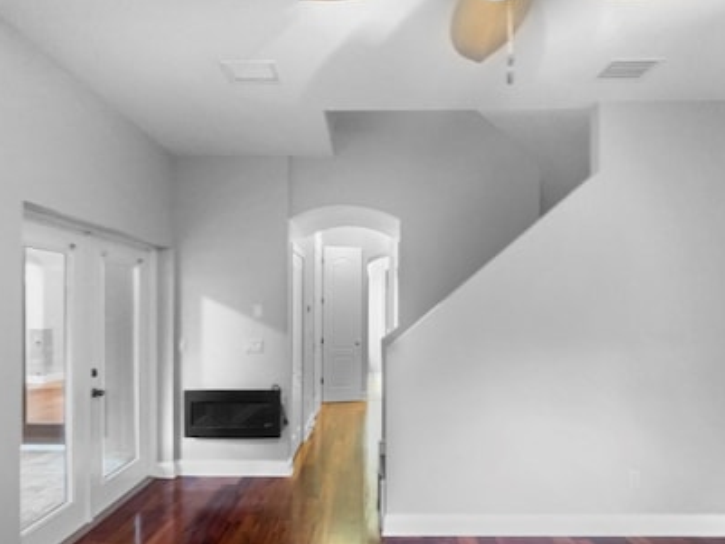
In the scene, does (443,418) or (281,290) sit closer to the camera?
(443,418)

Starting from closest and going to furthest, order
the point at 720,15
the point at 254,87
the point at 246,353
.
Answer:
1. the point at 720,15
2. the point at 254,87
3. the point at 246,353

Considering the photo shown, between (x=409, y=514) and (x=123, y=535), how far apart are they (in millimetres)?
1877

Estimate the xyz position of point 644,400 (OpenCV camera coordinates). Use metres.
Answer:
(1.84, 0.85, 3.67)

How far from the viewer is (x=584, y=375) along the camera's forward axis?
369 centimetres

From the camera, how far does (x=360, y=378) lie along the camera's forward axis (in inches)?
360

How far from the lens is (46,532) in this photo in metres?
3.17

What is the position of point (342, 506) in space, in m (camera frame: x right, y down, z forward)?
(-0.15, 1.77, 4.08)

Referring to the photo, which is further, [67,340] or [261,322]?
[261,322]

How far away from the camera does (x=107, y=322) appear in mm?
4072

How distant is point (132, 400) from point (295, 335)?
1.67m

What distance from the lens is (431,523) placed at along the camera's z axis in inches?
141

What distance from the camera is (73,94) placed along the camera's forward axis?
3289 mm

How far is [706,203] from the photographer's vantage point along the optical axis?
12.4 feet

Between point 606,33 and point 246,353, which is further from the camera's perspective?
point 246,353

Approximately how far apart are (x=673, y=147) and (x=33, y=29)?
3.77 meters

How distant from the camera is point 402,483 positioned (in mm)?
3624

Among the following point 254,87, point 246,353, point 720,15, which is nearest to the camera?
point 720,15

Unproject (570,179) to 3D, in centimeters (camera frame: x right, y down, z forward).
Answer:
(176, -76, 488)

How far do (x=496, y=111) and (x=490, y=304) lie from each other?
139cm

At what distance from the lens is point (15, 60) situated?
9.05 feet

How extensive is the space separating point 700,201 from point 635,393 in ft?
4.34

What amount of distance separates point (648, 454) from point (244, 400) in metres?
3.14
